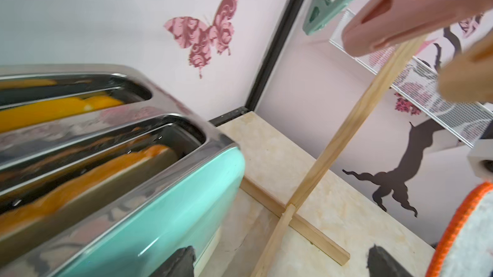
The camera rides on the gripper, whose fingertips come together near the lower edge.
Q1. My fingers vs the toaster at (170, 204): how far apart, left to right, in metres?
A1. 0.061 m left, approximately.

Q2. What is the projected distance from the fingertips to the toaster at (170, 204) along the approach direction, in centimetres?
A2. About 2.9 cm along the axis.

